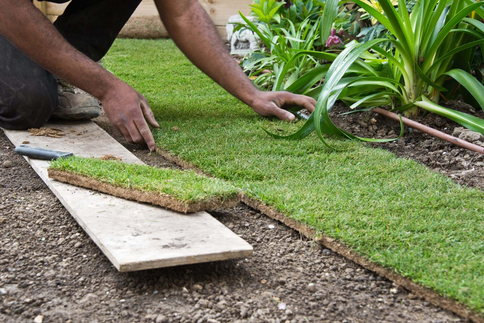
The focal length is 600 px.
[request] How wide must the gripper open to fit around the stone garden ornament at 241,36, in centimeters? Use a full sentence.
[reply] The estimated width of the stone garden ornament at 241,36 is 21 cm.
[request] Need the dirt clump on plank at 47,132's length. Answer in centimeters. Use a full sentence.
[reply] The longest visible dimension of the dirt clump on plank at 47,132 is 10 cm.
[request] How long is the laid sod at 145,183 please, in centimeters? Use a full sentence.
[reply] The estimated length of the laid sod at 145,183 is 39 cm.
